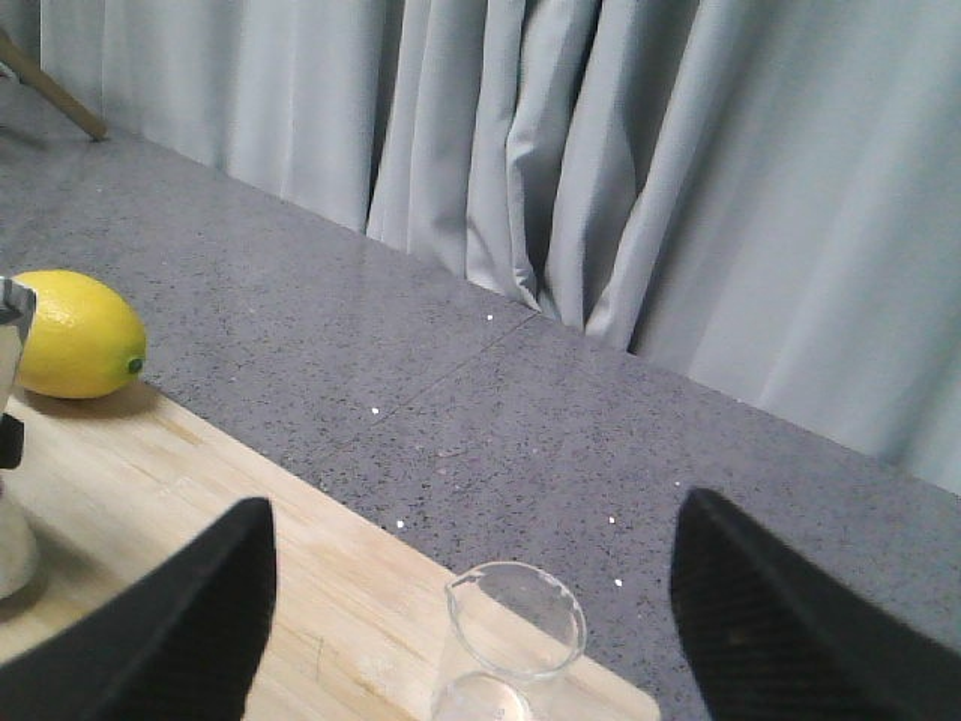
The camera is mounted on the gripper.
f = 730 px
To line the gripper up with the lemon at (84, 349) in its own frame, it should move 19.6 centimetres left and 6.0 centimetres down.
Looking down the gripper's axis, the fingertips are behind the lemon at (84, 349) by 24.7 centimetres.
